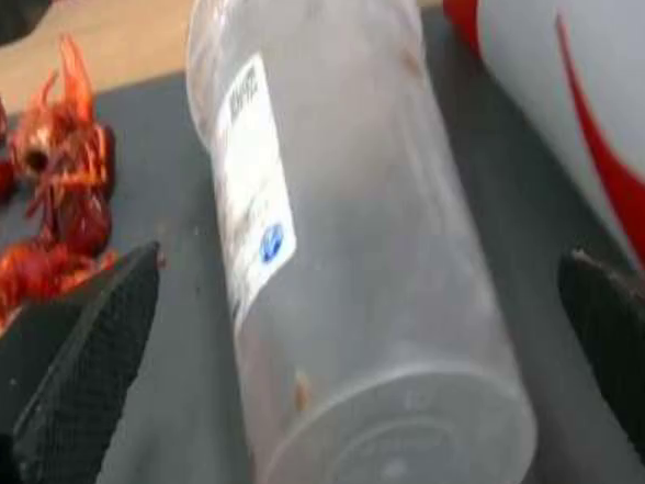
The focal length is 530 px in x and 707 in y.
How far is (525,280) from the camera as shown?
6.89 inches

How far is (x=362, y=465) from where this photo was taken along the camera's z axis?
0.338ft

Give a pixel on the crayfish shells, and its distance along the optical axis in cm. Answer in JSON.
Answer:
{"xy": [48, 178], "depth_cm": 23.7}

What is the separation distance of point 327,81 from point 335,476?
72mm

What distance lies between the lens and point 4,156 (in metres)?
0.30

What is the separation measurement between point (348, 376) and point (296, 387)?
0.01 meters

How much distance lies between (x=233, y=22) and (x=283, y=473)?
107 mm

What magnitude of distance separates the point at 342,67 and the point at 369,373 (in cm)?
6.7

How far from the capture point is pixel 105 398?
0.10m

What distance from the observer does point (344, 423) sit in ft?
0.32

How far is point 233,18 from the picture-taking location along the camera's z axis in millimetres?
165

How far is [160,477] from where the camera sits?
0.15 metres

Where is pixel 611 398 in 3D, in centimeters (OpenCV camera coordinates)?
(6.0, 2.5, 11.1)

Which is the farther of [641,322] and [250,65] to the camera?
[250,65]

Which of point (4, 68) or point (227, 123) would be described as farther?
point (4, 68)

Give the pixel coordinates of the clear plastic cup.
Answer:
(334,256)

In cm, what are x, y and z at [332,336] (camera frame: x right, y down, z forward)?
(0.2, 1.3, 9.8)

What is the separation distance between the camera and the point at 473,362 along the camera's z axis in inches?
3.73

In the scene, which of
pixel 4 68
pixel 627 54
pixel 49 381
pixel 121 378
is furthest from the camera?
pixel 4 68
